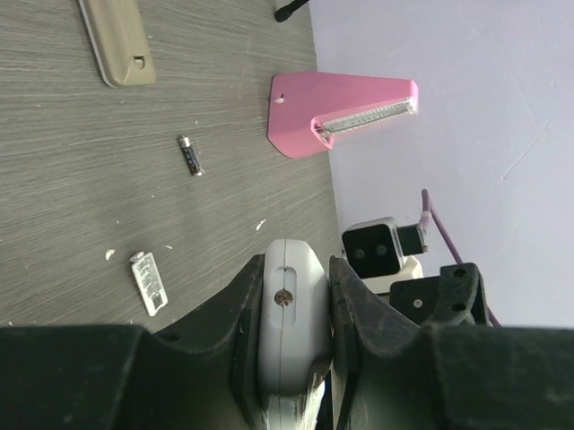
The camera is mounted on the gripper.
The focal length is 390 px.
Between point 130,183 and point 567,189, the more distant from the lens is point 567,189.
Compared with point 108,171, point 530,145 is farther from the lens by 308mm.
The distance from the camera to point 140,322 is 343mm.
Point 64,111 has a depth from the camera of 290mm.
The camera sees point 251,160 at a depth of 511mm.
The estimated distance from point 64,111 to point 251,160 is 250mm.
